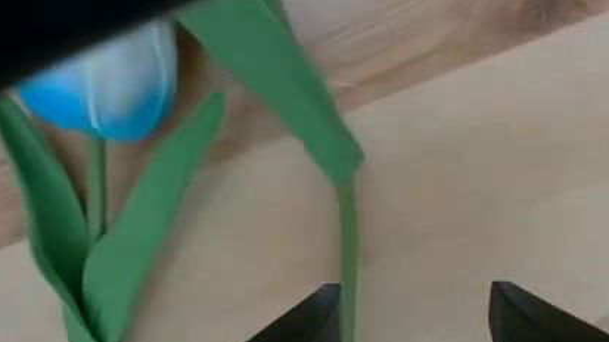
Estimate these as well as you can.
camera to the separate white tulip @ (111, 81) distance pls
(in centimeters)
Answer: Approximately 10.4 cm
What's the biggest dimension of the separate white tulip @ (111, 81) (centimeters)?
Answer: Approximately 3.0 cm
